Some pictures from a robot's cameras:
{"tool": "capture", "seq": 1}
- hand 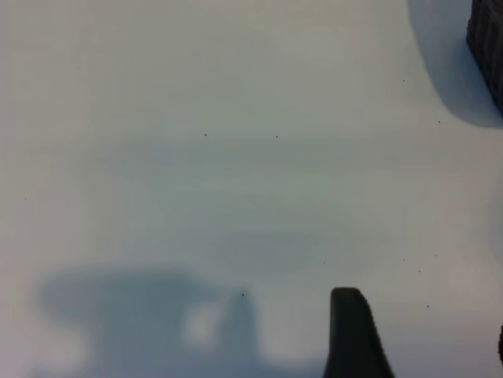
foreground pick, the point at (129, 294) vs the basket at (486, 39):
The point at (129, 294)
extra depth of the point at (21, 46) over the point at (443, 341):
11.8 centimeters
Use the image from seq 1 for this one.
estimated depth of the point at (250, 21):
39.2 centimeters
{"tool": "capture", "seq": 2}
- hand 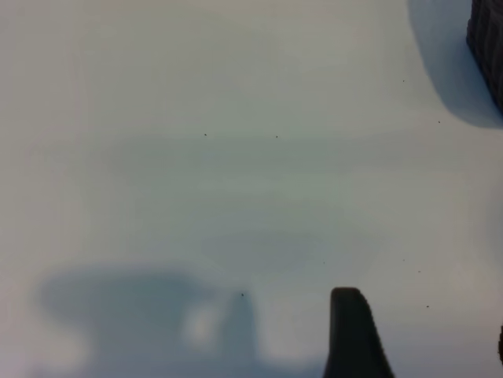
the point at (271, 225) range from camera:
28.8 centimeters
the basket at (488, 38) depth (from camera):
34.5 centimeters
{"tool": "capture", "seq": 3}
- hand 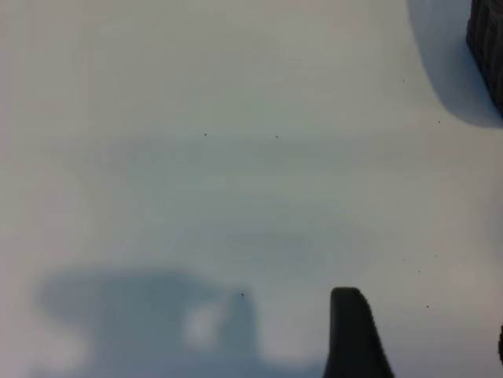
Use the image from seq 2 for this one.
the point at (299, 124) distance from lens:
33.2 centimeters
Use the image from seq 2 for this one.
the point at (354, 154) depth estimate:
31.8 centimeters
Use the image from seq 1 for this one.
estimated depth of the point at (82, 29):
38.2 centimeters
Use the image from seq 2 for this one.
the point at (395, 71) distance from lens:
36.3 centimeters
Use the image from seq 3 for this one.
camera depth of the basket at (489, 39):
34.2 centimeters
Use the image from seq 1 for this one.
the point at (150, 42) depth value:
37.5 centimeters
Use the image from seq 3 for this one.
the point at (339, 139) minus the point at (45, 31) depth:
-5.4 centimeters
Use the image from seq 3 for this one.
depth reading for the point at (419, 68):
36.5 centimeters
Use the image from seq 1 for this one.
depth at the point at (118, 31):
38.2 centimeters
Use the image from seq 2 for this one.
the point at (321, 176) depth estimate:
30.8 centimeters
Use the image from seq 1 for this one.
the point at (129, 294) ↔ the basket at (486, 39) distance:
34.8 centimeters
